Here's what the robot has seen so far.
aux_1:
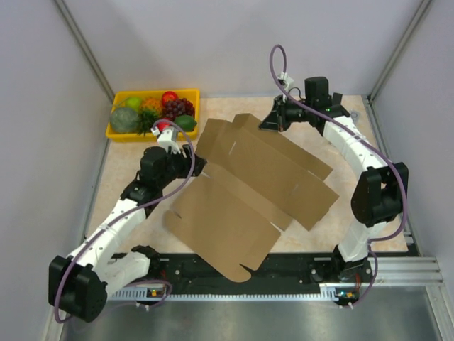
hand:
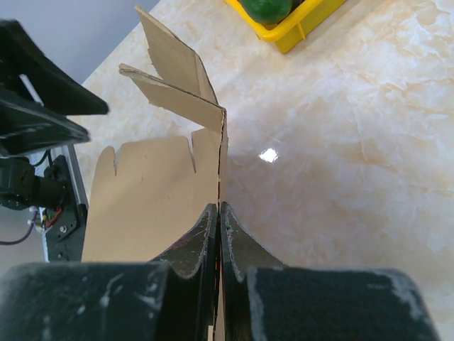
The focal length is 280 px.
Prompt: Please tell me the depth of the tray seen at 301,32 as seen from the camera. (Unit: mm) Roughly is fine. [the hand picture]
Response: The camera is 396 mm from the tray seen at 301,32.

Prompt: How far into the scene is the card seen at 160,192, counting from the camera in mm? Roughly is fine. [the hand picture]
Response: Roughly 464 mm from the viewpoint.

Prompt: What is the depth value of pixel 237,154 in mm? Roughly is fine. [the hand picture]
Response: The depth is 426 mm.

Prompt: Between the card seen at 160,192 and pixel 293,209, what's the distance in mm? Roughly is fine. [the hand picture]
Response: 222 mm or so.

